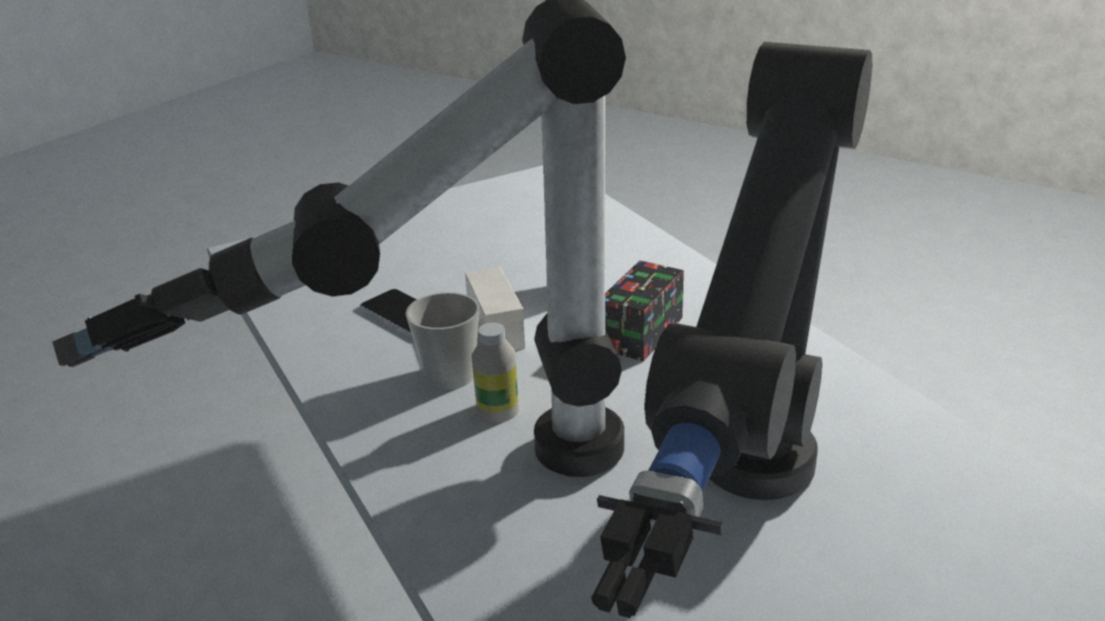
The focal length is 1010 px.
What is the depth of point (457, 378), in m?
1.253
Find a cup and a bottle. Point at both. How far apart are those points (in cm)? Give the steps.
Cup: at (446, 343), depth ≈ 121.5 cm
Bottle: at (495, 375), depth ≈ 116.4 cm
Gap across the image ≈ 7.1 cm
Depth gap = 121.5 - 116.4 = 5.1 cm
Total distance = √(gap across the image² + depth gap²) = √(7.1² + 5.1²) = 8.7 cm
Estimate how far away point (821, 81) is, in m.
0.952
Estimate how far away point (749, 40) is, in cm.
369.7
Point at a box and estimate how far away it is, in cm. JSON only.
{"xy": [497, 303], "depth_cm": 132.1}
